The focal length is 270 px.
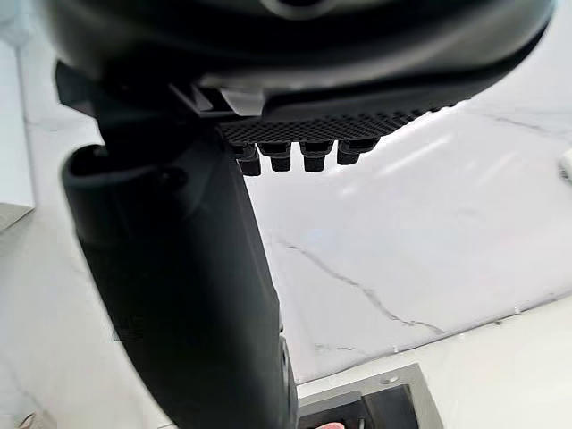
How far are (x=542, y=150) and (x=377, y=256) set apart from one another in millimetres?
358

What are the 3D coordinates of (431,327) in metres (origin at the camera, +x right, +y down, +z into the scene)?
(0.251, 0.199, 0.492)

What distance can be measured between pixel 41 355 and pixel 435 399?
3.337 ft

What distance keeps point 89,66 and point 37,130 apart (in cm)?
131.8

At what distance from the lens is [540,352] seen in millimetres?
338

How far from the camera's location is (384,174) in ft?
1.876

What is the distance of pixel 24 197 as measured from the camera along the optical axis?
80.6 cm

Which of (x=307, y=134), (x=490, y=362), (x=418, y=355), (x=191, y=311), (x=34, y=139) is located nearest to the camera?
(x=191, y=311)

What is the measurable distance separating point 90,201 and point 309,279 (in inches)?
21.78

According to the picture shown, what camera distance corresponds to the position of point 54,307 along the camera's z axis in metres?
0.783

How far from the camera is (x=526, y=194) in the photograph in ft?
1.605

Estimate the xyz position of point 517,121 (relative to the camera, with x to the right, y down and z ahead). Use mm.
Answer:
(434, -187, 519)

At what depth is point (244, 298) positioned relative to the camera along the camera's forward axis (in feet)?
0.179

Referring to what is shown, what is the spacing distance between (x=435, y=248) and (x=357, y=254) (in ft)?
0.478

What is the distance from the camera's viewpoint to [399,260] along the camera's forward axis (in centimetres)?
52.9

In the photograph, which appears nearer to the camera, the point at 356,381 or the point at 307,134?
the point at 307,134

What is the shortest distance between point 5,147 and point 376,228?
3.604 feet

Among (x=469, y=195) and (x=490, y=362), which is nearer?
(x=490, y=362)

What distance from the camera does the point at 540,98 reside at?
516mm

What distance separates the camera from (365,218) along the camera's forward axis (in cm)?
56.5

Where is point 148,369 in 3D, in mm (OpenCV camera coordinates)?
(-27, 29, 51)

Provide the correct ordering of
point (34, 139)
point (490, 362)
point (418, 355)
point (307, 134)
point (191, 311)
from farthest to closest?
point (34, 139) > point (418, 355) > point (490, 362) > point (307, 134) > point (191, 311)

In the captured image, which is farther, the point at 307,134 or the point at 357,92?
the point at 307,134
